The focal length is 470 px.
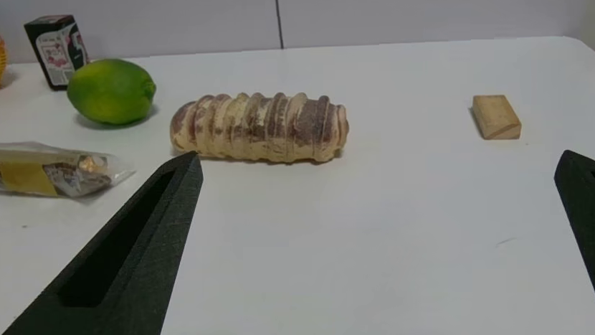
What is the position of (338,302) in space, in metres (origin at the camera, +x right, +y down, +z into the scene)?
(0.024, 0.078, 0.264)

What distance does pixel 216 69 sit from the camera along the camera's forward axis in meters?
0.61

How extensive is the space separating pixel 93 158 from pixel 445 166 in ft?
0.90

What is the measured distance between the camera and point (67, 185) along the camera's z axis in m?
0.37

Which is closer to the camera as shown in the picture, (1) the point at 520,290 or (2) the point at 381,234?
(1) the point at 520,290

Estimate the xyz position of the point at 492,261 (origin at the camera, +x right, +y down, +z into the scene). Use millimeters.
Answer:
(121, 58, 276)

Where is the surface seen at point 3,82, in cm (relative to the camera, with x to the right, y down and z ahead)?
(-37.7, -10.9, 63.6)

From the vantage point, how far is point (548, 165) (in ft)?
1.17

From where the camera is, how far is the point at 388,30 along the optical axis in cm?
62.4

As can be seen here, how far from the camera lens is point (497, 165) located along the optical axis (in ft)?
1.19

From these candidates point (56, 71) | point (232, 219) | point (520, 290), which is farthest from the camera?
point (56, 71)

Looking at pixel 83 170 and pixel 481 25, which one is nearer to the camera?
pixel 83 170

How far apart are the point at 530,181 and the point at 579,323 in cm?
13.3

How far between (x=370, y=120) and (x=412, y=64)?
0.15 meters

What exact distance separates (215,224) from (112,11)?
1.468 feet

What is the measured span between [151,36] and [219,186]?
1.246 feet

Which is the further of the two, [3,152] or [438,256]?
[3,152]

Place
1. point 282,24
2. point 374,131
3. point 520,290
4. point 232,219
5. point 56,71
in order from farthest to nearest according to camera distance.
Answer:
point 282,24 → point 56,71 → point 374,131 → point 232,219 → point 520,290

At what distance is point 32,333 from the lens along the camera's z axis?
0.07 m

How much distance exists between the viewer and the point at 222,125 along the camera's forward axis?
1.273ft

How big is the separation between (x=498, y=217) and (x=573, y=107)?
202mm

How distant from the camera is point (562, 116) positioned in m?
0.42

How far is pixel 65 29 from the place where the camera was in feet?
1.84
